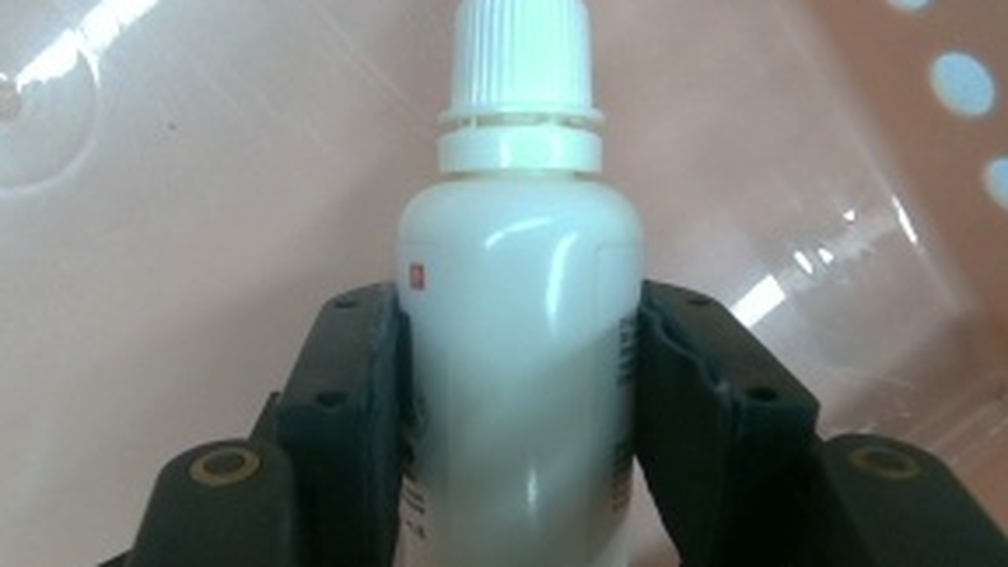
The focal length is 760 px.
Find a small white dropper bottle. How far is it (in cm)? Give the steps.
Pixel: (519, 236)
Edge pixels: (400, 299), (635, 299)
Size in the image = 635 - 400 = 235 px
True size ≈ 3.1 cm
Depth = focal length · true size / size in the image = 760 · 3.1 / 235 = 10.0 cm
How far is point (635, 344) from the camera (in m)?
0.100
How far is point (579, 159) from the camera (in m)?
0.096
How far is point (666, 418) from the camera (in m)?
0.093
